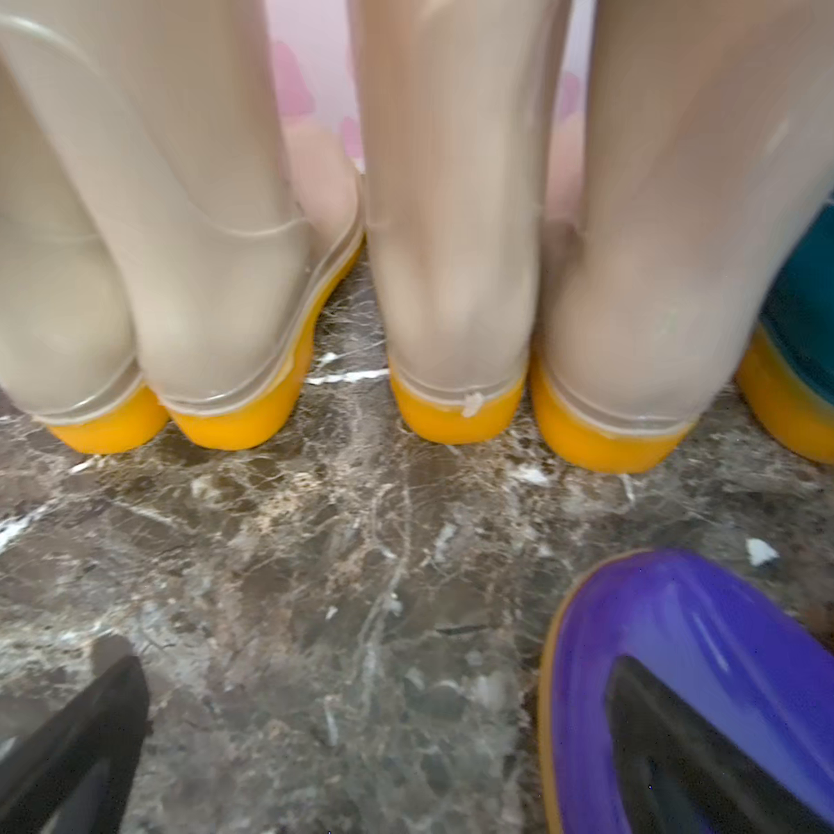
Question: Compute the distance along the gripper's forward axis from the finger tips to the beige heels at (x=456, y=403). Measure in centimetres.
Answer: 10.6 centimetres

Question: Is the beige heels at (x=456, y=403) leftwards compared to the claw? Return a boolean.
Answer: false

